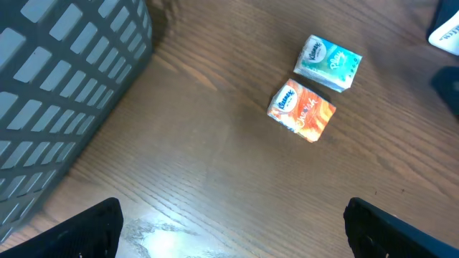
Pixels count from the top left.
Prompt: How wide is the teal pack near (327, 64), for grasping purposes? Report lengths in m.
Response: 0.052

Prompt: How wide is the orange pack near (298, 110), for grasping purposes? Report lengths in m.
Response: 0.075

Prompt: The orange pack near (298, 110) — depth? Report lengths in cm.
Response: 29.9

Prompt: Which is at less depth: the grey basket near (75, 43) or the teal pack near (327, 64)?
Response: grey basket

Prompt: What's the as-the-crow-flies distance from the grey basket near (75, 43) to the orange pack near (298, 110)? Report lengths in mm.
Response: 243

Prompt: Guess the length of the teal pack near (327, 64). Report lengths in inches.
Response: 2.9

